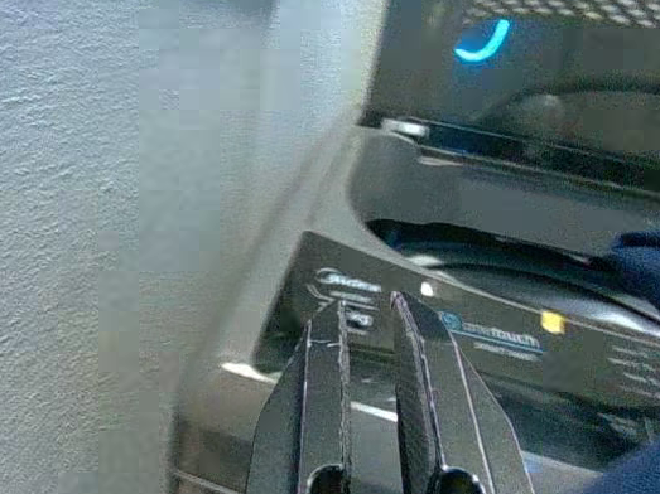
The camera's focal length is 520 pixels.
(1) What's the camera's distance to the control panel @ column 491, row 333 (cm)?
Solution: 26 cm
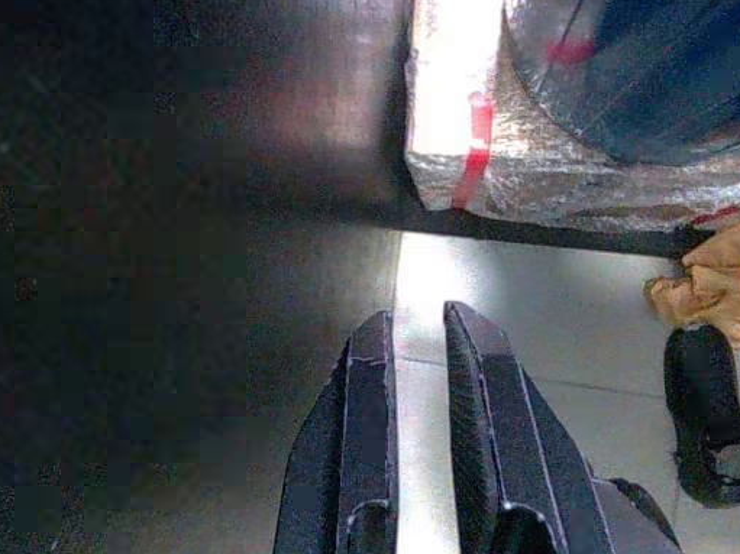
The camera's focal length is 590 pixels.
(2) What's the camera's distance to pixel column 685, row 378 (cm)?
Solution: 61 cm
